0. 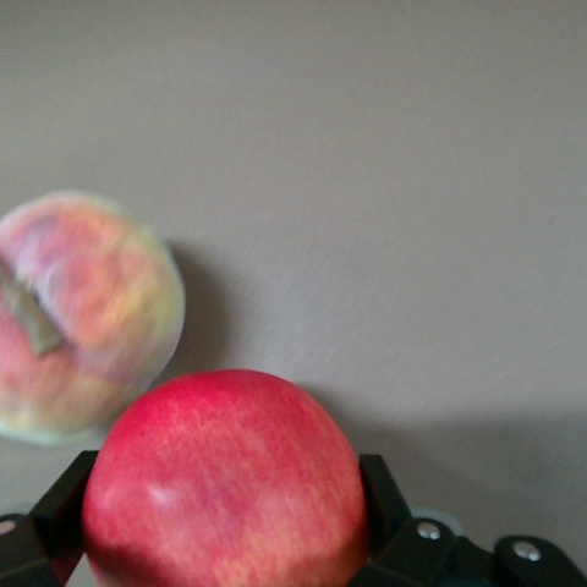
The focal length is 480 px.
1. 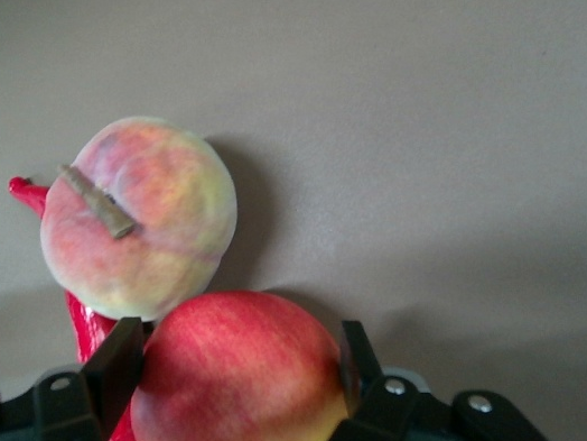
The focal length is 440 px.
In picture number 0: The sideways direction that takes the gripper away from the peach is right.
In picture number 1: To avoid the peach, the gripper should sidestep right.
